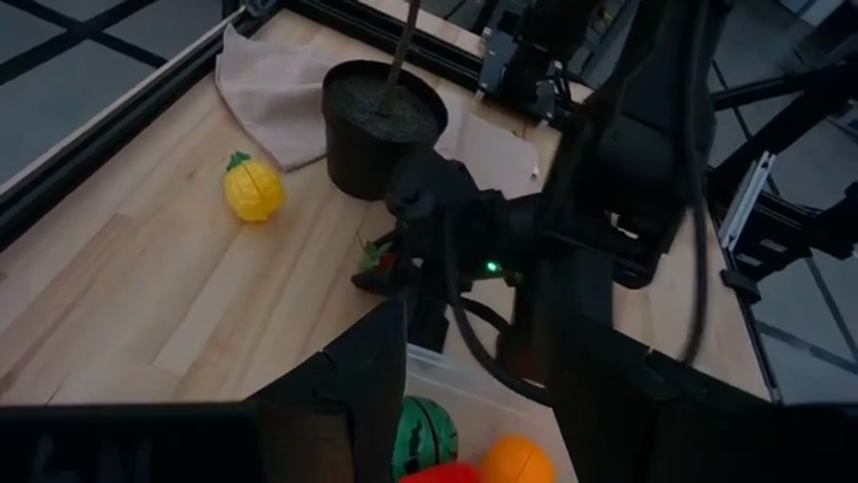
Q1. Is the width of the yellow pineapple-like fruit above 4.8 inches?
A1. Nope.

